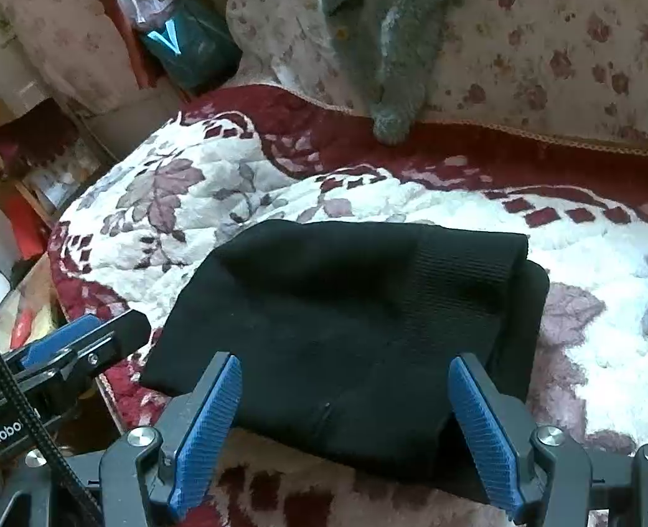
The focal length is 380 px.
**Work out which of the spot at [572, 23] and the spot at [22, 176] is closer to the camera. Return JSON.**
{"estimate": "spot at [572, 23]"}

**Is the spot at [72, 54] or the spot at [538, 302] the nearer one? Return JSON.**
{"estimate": "spot at [538, 302]"}

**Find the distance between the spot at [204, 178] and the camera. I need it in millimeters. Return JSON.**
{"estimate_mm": 530}

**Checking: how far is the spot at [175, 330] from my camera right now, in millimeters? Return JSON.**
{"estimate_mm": 252}

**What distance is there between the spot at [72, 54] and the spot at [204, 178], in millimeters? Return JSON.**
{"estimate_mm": 1253}

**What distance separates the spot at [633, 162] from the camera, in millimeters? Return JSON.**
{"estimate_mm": 268}

